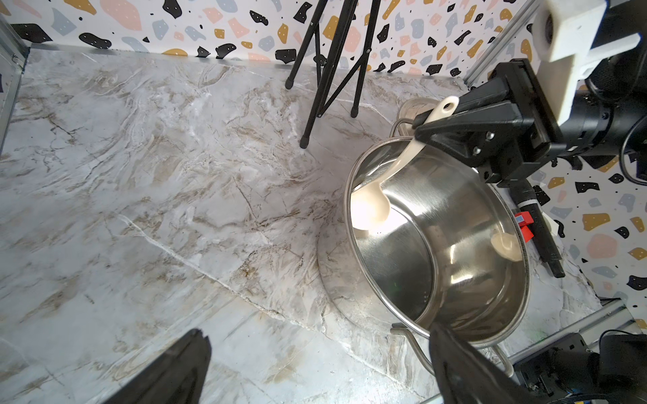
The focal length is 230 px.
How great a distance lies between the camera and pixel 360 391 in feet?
1.11

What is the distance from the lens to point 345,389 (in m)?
0.34

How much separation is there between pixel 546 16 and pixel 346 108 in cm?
45.1

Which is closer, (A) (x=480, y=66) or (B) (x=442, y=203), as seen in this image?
(B) (x=442, y=203)

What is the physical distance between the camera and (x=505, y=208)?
1.091ft

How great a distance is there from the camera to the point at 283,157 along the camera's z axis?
465 millimetres

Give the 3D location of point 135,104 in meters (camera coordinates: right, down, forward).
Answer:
(-0.345, -0.186, 0.424)

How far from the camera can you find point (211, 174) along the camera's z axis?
1.347 feet

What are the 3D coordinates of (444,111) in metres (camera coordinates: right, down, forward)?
(0.117, -0.087, 0.211)

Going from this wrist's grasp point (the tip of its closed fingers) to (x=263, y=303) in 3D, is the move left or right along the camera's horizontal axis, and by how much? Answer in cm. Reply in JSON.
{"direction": "left", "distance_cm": 8.7}

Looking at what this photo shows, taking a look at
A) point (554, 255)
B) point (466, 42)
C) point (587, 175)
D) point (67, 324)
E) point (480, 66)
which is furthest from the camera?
point (480, 66)

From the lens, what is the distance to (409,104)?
0.64 m

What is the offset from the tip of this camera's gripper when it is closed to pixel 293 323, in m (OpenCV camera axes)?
(-0.041, 0.113, 0.256)

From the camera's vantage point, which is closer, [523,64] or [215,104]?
[523,64]

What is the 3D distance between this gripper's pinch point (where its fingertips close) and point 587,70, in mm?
243

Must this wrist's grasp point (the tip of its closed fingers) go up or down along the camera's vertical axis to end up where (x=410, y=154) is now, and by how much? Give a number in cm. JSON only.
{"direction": "up", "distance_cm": 11.2}

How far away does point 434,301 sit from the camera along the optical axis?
1.362ft

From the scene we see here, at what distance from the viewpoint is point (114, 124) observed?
400mm

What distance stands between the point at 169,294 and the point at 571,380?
686mm

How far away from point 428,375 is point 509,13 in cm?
90.9

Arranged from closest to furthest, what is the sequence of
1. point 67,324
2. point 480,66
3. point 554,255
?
point 67,324
point 554,255
point 480,66

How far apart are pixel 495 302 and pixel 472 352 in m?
0.31

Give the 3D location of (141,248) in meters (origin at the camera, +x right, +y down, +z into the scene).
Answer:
(-0.265, 0.052, 0.337)

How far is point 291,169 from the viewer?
1.504 ft

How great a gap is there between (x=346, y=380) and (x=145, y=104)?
0.57 m

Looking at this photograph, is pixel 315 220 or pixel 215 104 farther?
pixel 215 104

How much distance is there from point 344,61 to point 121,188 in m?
0.60
